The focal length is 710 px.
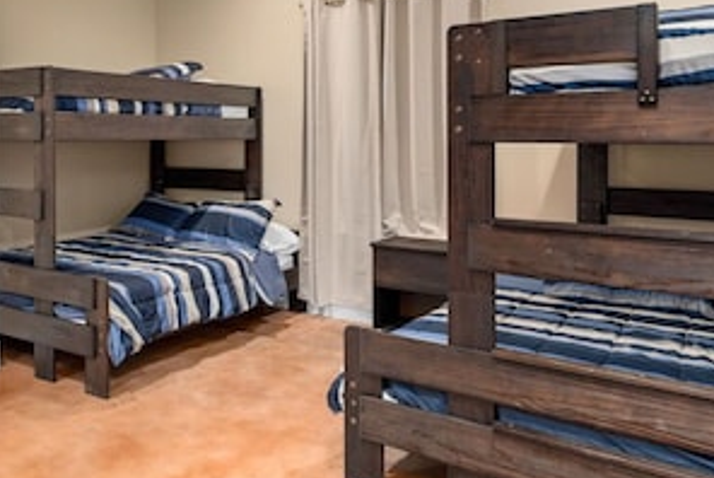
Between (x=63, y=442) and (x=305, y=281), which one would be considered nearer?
(x=63, y=442)

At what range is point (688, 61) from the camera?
189cm

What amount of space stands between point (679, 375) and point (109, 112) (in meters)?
2.66

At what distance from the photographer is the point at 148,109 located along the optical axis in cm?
375

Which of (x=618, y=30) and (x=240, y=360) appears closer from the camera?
(x=618, y=30)

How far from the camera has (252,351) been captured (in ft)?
12.5

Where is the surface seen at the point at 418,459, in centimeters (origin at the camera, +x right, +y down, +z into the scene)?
(19, 75, 272)

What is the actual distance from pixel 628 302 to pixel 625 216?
0.84 metres

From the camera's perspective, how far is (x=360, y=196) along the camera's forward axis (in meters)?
4.35

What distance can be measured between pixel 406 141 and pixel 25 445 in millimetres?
2582

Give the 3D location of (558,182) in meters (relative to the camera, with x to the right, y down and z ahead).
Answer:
(0.98, -0.31, 3.85)

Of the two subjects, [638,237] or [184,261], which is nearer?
[638,237]

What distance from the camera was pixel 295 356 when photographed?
3760 mm

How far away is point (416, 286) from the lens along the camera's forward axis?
11.1ft

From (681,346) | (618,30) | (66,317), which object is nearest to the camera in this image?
(618,30)

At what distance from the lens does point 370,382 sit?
2.38m

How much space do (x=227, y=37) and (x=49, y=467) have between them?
3.13 meters

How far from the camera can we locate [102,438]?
2.67m

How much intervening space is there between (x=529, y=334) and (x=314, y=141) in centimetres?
232

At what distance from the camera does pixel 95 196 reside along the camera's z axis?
4.60m

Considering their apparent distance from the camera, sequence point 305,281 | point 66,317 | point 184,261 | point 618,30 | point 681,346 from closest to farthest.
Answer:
point 618,30
point 681,346
point 66,317
point 184,261
point 305,281

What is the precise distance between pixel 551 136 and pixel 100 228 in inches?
138

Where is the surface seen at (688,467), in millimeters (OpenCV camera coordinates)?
(785, 538, 2041)
